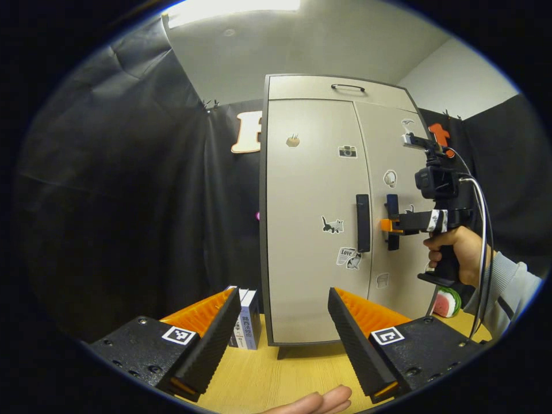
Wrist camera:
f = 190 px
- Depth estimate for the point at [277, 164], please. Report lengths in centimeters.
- roughly 42.6 centimeters
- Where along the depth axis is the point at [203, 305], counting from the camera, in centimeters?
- roughly 10.8 centimeters
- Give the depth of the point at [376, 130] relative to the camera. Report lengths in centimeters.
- roughly 41.8 centimeters
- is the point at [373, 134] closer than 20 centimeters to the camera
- no
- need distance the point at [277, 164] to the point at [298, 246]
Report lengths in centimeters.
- roughly 22.3 centimeters
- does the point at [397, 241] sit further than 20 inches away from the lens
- no
